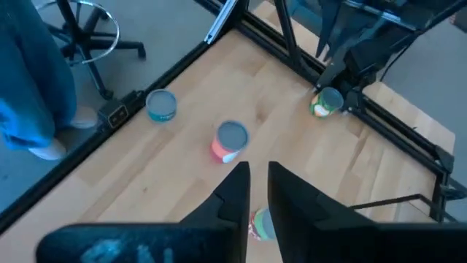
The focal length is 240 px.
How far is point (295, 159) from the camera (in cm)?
56.6
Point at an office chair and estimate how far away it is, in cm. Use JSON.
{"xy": [80, 29], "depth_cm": 130.6}
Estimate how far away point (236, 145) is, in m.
0.455
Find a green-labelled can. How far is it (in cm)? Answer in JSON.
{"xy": [326, 102], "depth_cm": 59.2}
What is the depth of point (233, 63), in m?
0.640
